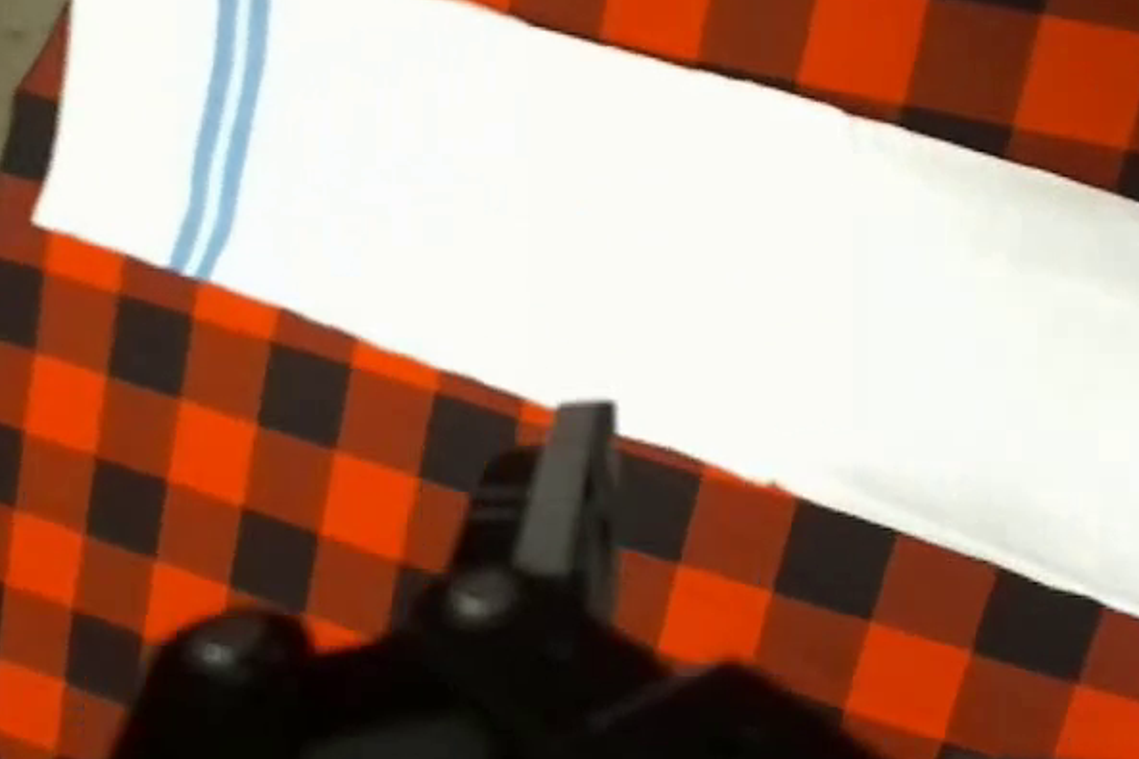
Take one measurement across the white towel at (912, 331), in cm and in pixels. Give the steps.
Physical span ≈ 14.7 cm
Edge pixels: (848, 509), (976, 155)
Span in pixels = √((976 − 848)² + (509 − 155)²) = 376 px
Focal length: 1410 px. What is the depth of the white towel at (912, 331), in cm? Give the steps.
Distance = focal length × physical span / span in pixels = 1410 × 14.7 / 376 = 55.1 cm
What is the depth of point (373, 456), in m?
0.621
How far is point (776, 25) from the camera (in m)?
0.530
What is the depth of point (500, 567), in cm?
12.0
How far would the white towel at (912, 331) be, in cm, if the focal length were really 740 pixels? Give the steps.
Distance = focal length × physical span / span in pixels = 740 × 14.7 / 376 = 28.9 cm
